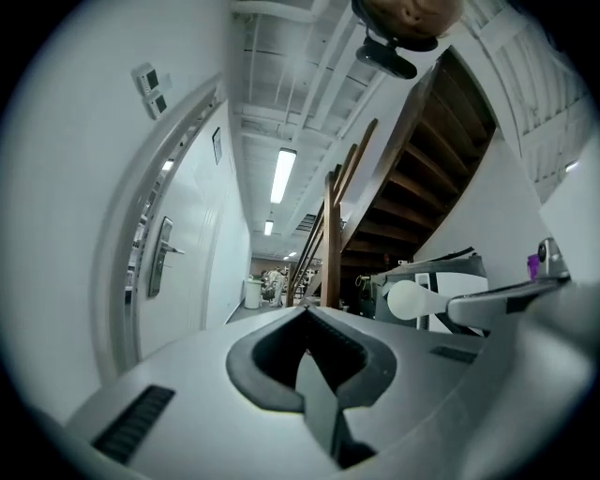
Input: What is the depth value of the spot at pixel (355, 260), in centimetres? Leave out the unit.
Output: 179.5
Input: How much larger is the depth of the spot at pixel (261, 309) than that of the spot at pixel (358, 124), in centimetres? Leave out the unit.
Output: 226.2
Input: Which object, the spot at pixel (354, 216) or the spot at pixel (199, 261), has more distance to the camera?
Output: spot at pixel (354, 216)
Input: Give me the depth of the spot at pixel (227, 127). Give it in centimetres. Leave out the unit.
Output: 87.0
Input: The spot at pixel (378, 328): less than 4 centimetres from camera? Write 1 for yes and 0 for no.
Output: 0
